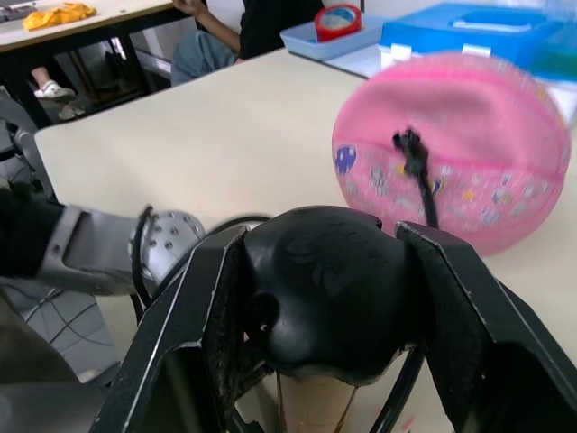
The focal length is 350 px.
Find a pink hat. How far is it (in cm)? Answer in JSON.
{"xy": [491, 130], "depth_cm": 22.0}
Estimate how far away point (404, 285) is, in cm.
7.5
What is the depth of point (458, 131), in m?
0.24
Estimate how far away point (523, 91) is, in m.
0.21
